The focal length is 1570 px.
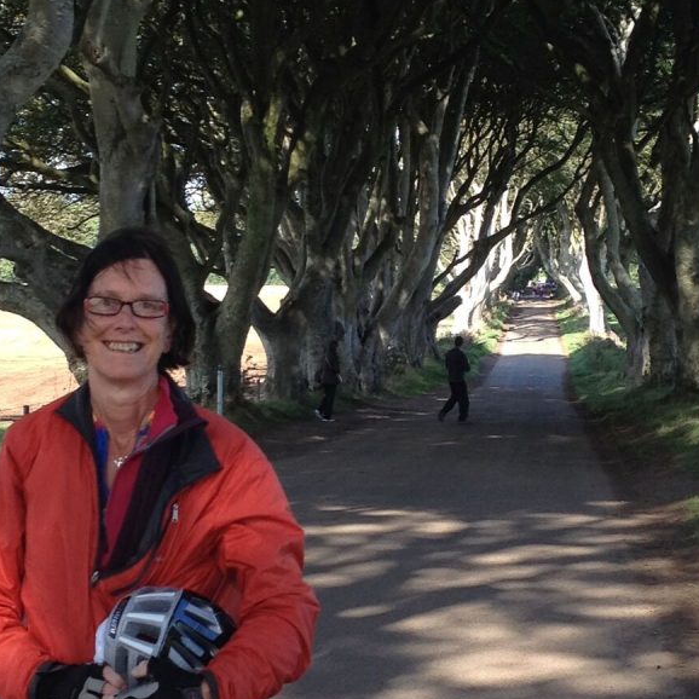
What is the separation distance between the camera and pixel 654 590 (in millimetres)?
10828

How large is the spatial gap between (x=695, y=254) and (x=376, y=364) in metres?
14.9

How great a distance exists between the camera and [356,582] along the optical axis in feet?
36.0

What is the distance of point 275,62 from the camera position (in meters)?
22.4

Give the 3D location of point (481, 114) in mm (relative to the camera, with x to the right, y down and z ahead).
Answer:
(3030, -5372, 36161)

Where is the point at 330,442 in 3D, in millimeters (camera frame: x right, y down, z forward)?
(-281, 1390, 23560)

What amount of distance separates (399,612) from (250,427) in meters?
14.4

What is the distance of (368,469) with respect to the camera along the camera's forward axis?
19002 millimetres

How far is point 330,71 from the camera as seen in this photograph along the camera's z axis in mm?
24134

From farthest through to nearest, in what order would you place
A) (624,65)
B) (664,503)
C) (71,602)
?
1. (624,65)
2. (664,503)
3. (71,602)

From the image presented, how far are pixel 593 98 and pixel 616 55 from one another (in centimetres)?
158

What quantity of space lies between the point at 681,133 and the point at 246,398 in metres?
8.65

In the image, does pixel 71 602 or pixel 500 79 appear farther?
pixel 500 79

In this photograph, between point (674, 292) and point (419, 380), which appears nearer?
point (674, 292)

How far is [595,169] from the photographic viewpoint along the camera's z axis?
3354 centimetres

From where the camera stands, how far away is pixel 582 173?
46.4m

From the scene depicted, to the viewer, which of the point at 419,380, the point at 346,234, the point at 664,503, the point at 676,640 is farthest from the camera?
the point at 419,380

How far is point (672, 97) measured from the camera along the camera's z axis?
2352cm

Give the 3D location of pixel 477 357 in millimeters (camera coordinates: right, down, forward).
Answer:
(4776, 299, 58808)

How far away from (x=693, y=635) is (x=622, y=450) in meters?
12.9

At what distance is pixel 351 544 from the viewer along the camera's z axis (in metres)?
12.7

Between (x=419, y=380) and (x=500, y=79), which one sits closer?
(x=500, y=79)

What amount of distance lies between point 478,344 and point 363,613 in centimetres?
5846
